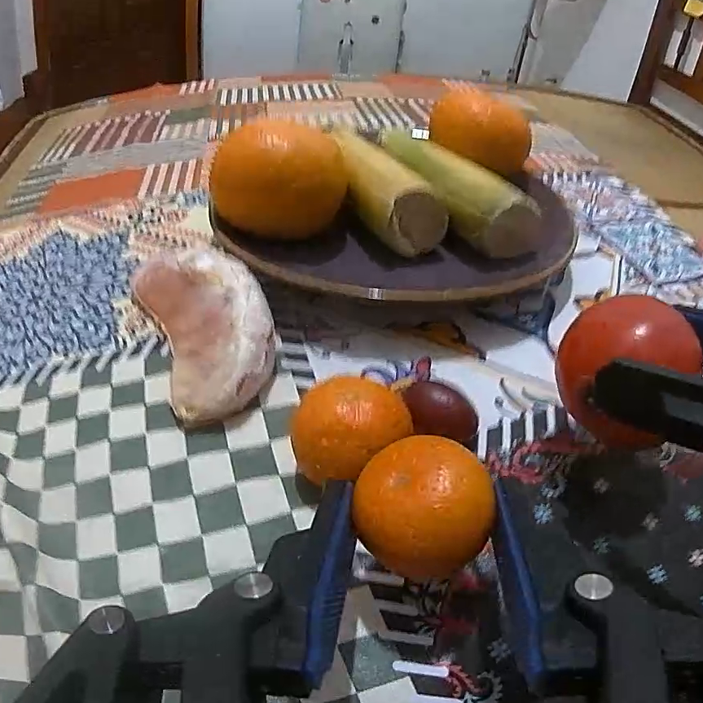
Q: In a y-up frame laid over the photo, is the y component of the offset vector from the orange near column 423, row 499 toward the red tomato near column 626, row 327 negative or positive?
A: positive
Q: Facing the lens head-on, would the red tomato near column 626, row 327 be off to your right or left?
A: left
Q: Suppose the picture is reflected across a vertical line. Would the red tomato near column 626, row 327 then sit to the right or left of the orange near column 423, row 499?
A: left
